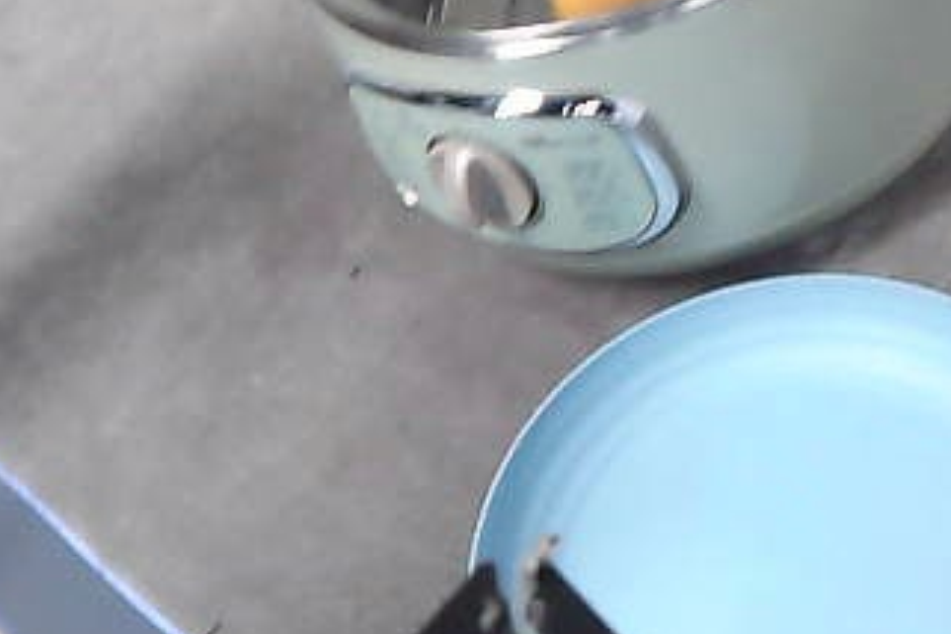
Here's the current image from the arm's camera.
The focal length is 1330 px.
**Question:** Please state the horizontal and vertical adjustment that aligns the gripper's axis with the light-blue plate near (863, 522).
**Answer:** Shift 10.8cm to the right and 13.0cm down.

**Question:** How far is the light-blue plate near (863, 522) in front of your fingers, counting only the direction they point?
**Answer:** Estimated 24.9cm.

